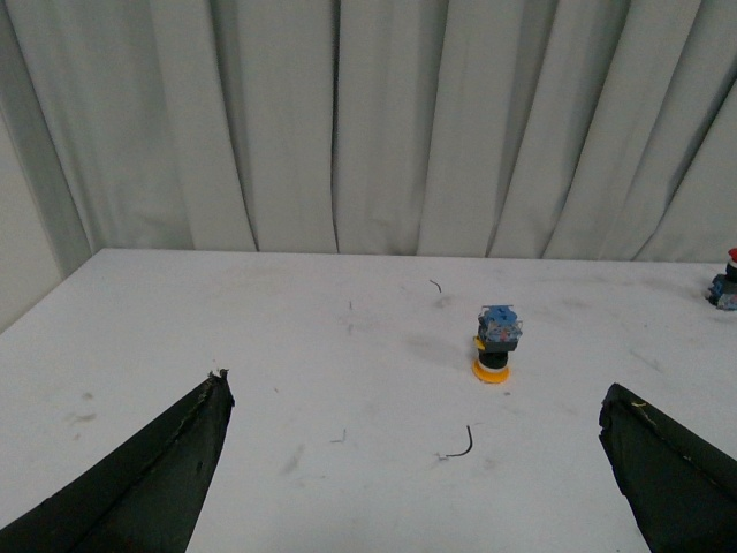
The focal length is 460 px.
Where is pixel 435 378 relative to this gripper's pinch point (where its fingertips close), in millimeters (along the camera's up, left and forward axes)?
(-78, -61, 378)

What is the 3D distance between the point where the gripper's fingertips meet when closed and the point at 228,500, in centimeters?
31.4

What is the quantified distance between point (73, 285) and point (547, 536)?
63.3 cm

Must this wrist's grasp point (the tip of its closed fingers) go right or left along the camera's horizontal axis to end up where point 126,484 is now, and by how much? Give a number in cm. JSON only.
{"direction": "left", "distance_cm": 4.4}

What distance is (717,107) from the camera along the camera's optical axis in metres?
0.568

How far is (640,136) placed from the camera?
0.563 m

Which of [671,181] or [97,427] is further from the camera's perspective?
[671,181]

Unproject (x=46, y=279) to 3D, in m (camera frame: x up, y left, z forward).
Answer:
(0.005, 0.432, 0.609)

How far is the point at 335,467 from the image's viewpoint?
381 mm

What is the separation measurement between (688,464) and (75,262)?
2.510 feet

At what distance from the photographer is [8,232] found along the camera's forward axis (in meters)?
0.543

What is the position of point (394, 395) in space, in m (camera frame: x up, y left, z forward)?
(-0.112, -0.025, 0.456)

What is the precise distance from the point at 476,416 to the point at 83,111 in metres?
0.600

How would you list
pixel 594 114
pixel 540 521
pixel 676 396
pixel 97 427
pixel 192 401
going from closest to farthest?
pixel 192 401 < pixel 540 521 < pixel 97 427 < pixel 676 396 < pixel 594 114

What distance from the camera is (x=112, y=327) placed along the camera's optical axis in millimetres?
543

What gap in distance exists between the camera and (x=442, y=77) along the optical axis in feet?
1.758

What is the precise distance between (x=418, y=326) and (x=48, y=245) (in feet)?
1.652

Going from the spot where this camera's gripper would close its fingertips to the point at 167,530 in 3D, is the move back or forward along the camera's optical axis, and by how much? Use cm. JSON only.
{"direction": "back", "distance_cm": 2.5}

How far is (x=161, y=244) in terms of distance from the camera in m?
0.714

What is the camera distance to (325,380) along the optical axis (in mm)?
471

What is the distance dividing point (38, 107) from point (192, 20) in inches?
9.72

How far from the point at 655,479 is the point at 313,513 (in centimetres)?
31.1

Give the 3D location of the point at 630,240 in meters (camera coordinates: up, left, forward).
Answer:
(0.063, -0.388, 0.677)

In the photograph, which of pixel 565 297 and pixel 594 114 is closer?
pixel 594 114

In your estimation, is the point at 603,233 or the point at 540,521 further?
the point at 603,233

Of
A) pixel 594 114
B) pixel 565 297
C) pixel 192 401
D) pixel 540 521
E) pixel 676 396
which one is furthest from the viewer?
pixel 565 297

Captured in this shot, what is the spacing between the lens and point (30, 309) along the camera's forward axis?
57.2 centimetres
